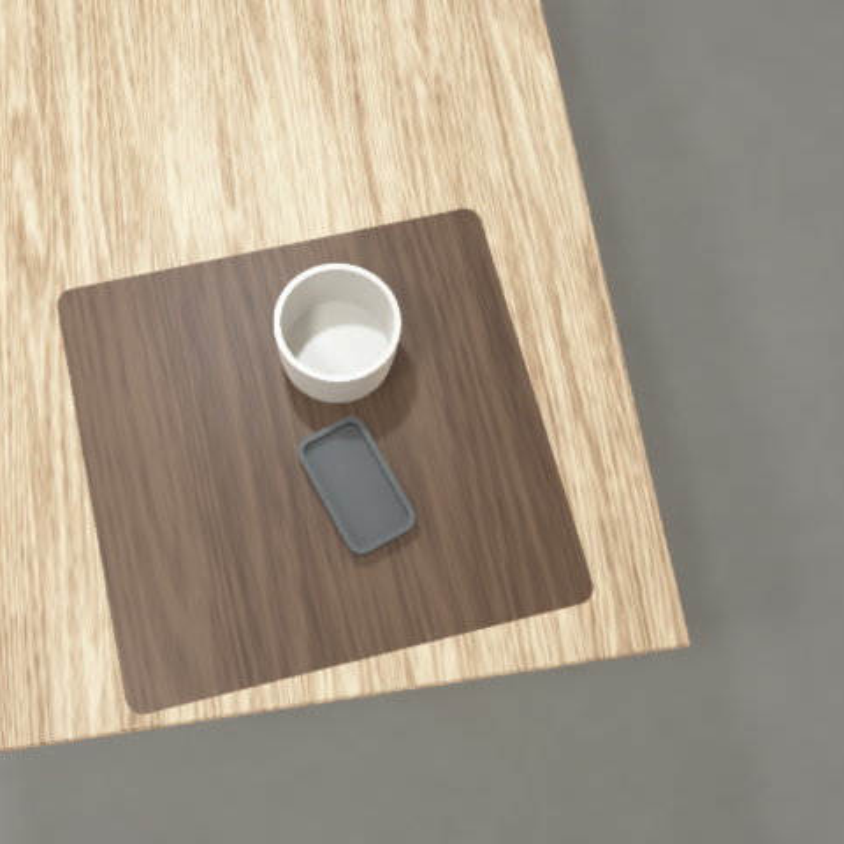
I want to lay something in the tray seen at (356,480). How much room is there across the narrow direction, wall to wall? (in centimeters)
5
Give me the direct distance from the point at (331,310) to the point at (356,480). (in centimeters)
14
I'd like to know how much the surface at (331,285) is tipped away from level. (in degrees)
88
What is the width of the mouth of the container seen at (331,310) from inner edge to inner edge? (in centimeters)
9
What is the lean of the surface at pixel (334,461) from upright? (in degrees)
90
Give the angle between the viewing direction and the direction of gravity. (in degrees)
18
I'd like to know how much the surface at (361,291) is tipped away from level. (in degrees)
88
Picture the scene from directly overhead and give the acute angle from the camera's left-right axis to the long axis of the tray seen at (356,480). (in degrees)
60
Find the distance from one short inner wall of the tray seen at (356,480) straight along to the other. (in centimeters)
9
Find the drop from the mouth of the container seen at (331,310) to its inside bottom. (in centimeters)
6
